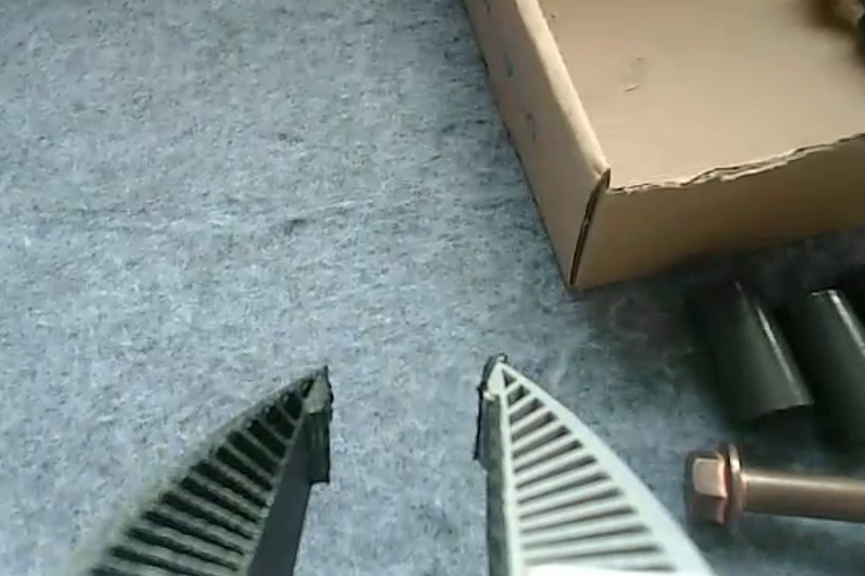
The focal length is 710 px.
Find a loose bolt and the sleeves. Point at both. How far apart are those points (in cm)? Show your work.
Loose bolt: pixel (781, 490), depth ≈ 15.2 cm
Sleeves: pixel (749, 353), depth ≈ 16.6 cm
Offset across the image ≈ 2.8 cm
Depth offset = 16.6 − 15.2 = 1.4 cm
Distance = √(offset across the image² + depth offset²) = √(2.8² + 1.4²) = 3.1 cm
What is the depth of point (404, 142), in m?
0.23
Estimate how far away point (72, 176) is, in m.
0.24
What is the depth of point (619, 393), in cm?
17.9
